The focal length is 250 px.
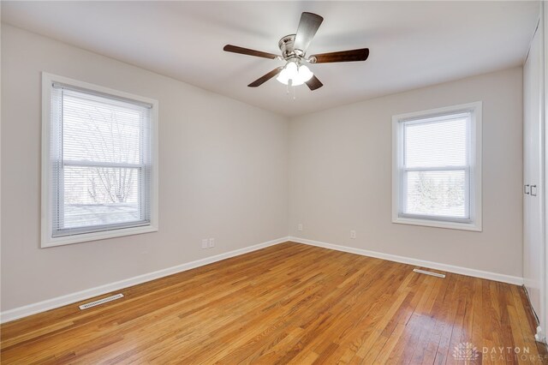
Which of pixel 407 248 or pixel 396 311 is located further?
pixel 407 248

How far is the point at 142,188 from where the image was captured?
10.1 feet

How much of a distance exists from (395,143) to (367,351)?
2.97 metres

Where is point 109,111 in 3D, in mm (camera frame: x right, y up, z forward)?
(-1874, 803, 2789)

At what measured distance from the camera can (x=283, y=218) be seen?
5.11 m

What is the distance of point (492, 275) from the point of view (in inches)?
120

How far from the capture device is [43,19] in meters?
2.10

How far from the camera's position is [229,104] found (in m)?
4.04

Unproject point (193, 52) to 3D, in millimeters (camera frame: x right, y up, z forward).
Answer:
(-857, 1389, 2627)

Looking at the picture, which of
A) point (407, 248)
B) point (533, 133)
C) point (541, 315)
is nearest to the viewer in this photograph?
point (541, 315)

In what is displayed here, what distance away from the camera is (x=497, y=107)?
3.03 m

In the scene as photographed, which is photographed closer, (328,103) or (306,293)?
(306,293)

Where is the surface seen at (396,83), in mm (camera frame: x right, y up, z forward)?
(1700, 1369, 3395)

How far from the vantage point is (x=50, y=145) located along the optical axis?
2.37 m

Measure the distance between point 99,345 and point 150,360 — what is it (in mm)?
483

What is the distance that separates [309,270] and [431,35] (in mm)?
2997

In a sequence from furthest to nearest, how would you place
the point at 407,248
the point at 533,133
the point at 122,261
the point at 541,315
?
the point at 407,248 > the point at 122,261 > the point at 533,133 > the point at 541,315

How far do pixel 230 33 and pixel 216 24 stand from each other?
166 mm

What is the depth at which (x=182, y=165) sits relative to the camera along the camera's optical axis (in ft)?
11.2

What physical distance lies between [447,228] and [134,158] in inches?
165

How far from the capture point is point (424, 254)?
140 inches

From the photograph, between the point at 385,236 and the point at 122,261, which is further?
the point at 385,236

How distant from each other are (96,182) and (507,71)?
4.98m
